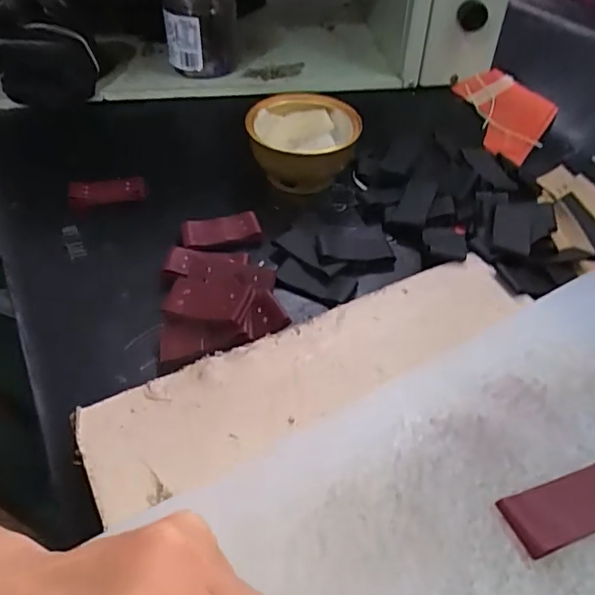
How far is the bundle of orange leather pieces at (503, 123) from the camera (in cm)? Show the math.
Endpoints: (451, 89), (540, 144)
Actual size ~ 11.6 cm
Size in pixels = sqrt((540 - 451)**2 + (144 - 89)**2) = 105 px
Focal length ~ 550 px
Distance from the camera = focal length * actual size / size in pixels = 550 * 11.6 / 105 = 60.8 cm
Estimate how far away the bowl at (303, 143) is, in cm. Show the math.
Endpoints: (245, 129), (362, 129)
Actual size ~ 10.4 cm
Size in pixels = 362 - 245 = 117 px
Distance from the camera = focal length * actual size / size in pixels = 550 * 10.4 / 117 = 48.9 cm
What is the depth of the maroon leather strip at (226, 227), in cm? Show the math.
Endpoints: (181, 237), (259, 225)
Actual size ~ 6.3 cm
Size in pixels = sqrt((259 - 181)**2 + (237 - 225)**2) = 79 px
Distance from the camera = focal length * actual size / size in pixels = 550 * 6.3 / 79 = 43.9 cm
